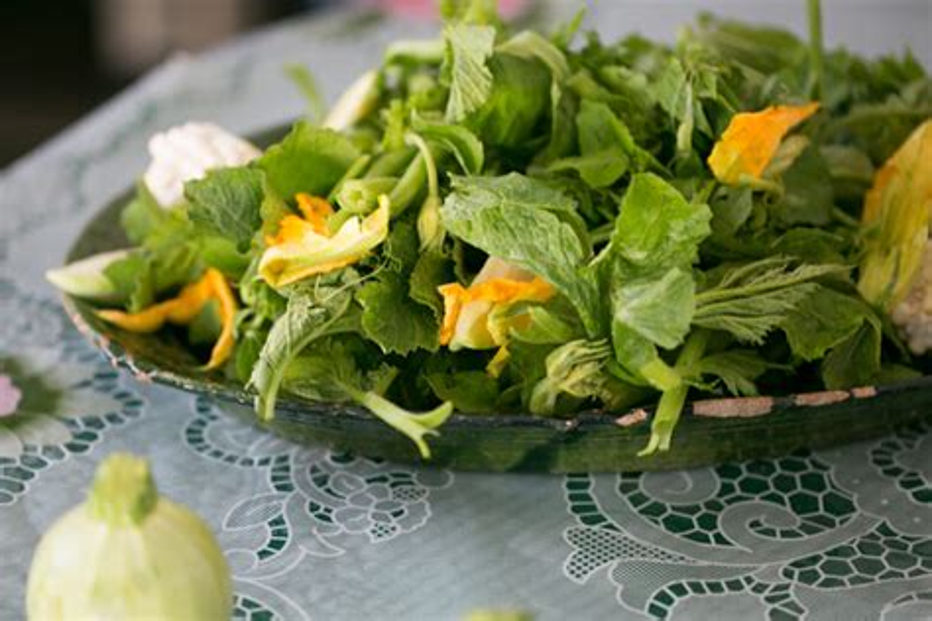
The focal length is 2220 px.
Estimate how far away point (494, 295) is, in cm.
92.3
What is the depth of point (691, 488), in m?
0.961
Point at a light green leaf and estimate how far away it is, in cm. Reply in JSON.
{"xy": [525, 232], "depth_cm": 89.7}
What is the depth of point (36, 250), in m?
1.222
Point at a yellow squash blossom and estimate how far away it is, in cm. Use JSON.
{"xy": [187, 313], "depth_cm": 104.3}
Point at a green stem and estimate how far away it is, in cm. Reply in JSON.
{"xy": [675, 395], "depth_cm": 89.5}
